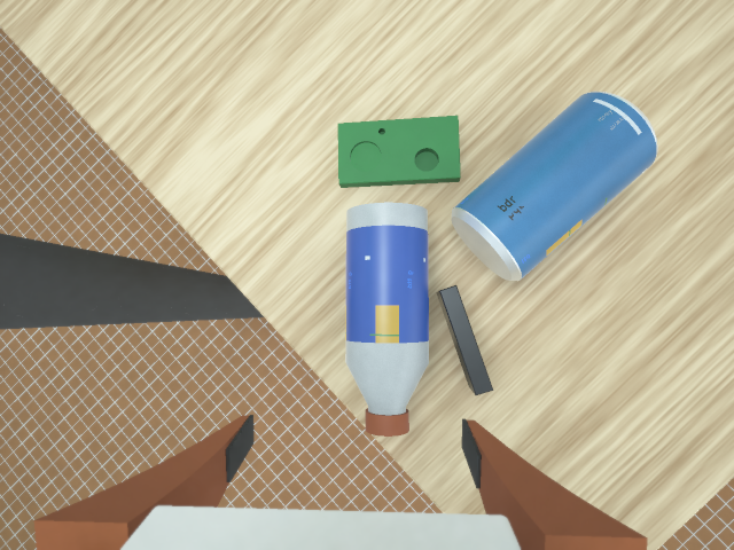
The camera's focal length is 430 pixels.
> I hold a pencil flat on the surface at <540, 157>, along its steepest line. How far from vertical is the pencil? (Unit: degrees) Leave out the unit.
57
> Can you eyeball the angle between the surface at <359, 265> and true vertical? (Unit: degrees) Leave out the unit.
54
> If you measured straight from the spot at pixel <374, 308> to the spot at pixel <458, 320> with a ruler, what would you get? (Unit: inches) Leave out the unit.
2.3
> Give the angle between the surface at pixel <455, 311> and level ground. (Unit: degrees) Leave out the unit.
0
